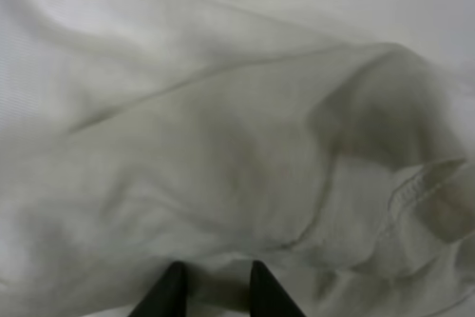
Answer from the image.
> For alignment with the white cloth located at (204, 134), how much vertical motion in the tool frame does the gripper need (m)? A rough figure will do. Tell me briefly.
Looks like 0.04 m up.
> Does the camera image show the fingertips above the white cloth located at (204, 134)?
No.
